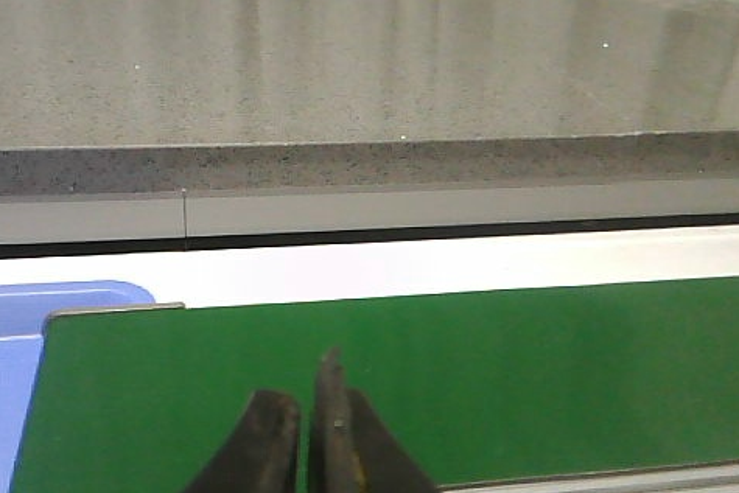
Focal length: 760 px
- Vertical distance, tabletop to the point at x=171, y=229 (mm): 18
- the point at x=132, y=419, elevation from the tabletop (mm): 67
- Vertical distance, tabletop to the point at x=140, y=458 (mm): 68
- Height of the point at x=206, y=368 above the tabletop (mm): 67
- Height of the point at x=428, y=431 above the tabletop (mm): 70
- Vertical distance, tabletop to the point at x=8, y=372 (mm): 0
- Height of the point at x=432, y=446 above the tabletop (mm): 70
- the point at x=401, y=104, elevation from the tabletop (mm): 89
